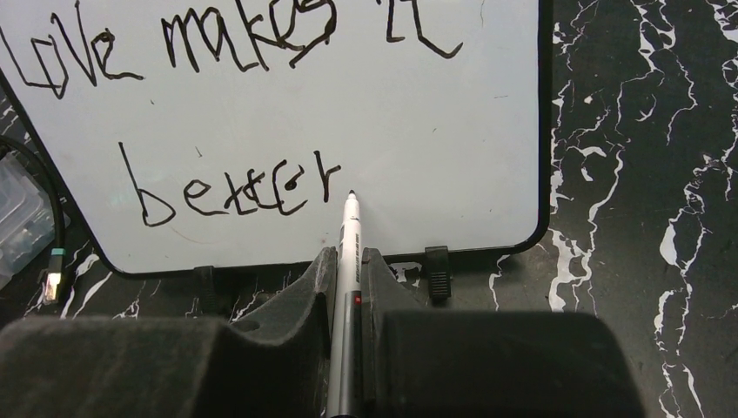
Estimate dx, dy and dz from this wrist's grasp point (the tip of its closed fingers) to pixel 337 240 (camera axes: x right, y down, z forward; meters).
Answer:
(-0.012, -0.001, 0.079)

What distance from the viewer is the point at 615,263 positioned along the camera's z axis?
22.5cm

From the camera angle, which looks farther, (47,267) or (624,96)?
(47,267)

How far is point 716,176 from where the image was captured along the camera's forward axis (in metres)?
0.236

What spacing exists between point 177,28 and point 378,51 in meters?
0.103

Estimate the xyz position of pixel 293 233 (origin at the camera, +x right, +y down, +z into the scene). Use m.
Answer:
(-0.046, 0.013, 0.231)

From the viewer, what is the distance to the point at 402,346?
0.032m

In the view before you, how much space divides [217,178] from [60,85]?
0.328ft

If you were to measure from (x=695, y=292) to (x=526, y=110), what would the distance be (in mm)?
146

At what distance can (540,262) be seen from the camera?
0.771 ft

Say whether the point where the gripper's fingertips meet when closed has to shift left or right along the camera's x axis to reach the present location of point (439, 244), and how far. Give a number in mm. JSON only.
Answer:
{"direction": "right", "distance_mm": 48}

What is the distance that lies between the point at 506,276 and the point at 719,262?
0.384 ft

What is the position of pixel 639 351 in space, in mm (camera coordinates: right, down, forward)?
(146, 75, 202)

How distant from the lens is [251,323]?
0.071 metres

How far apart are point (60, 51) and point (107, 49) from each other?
2.9cm

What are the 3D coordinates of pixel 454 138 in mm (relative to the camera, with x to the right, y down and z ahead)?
(43, -38, 191)

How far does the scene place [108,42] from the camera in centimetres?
19.6

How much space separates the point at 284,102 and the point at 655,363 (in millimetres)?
240

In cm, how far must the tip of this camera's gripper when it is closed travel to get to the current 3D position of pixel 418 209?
7.4

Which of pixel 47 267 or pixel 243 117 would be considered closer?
pixel 243 117

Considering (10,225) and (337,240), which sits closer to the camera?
(337,240)

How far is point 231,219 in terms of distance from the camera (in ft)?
0.766

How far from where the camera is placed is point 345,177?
209 millimetres

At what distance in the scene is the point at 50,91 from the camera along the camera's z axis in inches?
8.40

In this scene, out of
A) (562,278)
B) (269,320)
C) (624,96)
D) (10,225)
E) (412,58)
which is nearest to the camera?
(269,320)

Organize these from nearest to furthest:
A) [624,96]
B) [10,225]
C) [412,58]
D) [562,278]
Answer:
[412,58], [562,278], [624,96], [10,225]

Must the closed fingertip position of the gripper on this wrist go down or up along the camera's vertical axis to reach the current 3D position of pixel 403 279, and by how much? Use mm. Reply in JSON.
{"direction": "down", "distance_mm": 26}
